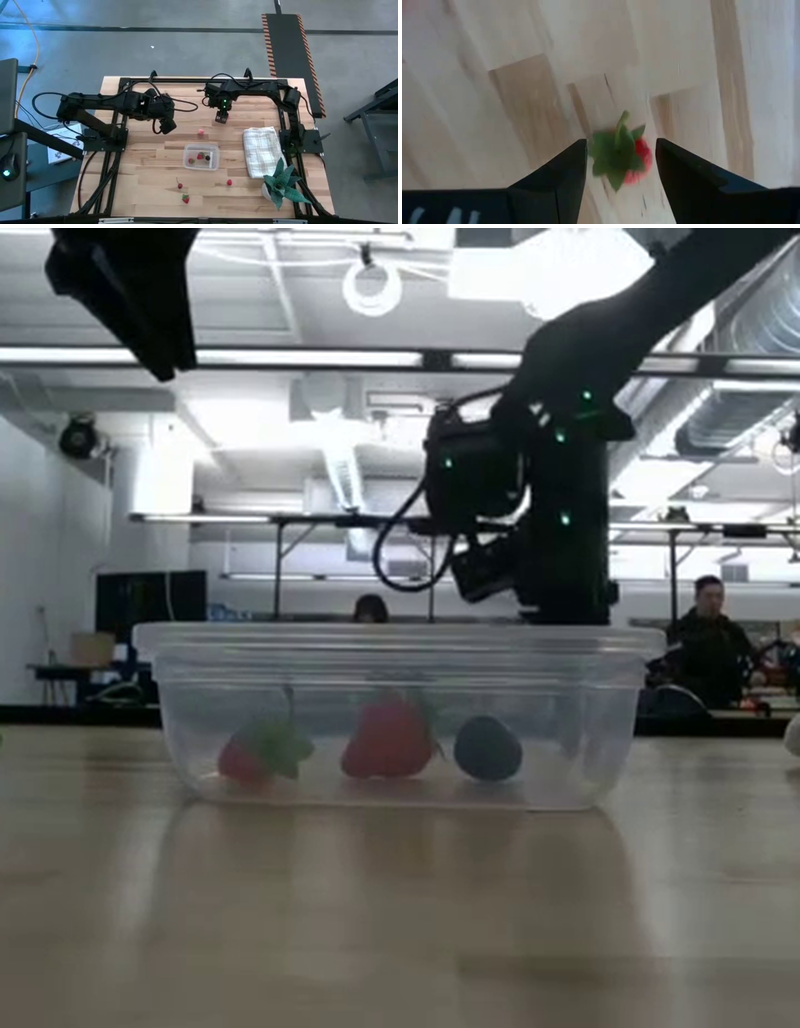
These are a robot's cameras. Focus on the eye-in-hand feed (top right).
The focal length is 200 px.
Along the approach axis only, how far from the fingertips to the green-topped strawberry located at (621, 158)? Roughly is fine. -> I'd say 1 centimetre.
